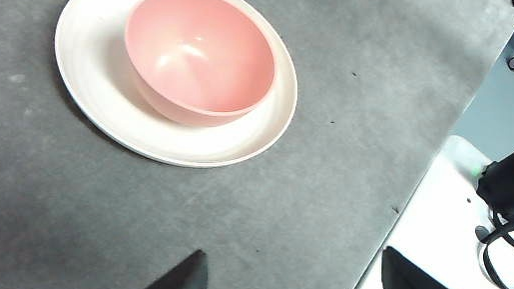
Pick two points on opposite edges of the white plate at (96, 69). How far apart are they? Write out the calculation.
True span: about 20.1 cm
Edges: (62, 11), (288, 124)
Span in the image = sqrt((288 - 62)^2 + (124 - 11)^2) = 253 px
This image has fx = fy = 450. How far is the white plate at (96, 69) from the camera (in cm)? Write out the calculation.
Depth = focal length * true span / span in the image = 450 * 20.1 / 253 = 35.8 cm
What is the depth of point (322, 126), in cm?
45.1
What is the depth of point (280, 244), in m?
0.367
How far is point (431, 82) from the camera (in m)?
0.567
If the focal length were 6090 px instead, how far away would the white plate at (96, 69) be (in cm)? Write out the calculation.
Depth = focal length * true span / span in the image = 6090 * 20.1 / 253 = 483.8 cm
